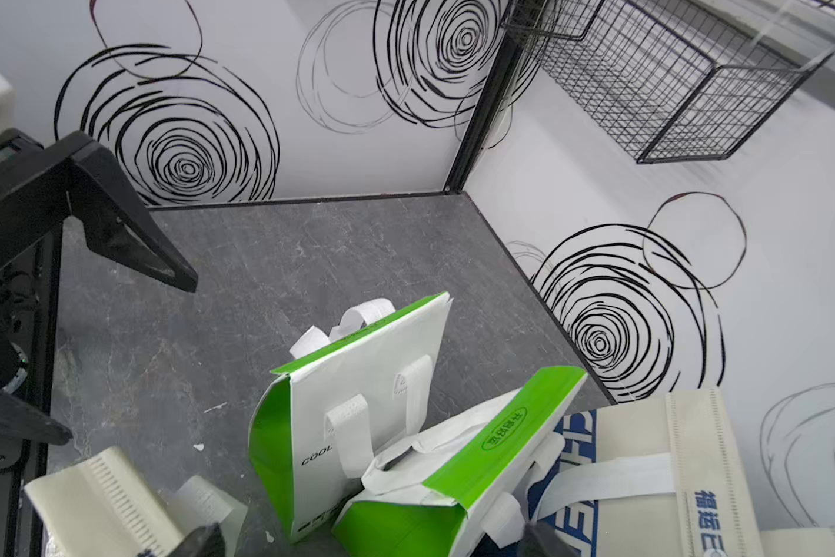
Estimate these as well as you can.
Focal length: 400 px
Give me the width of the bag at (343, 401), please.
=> 9.9 centimetres
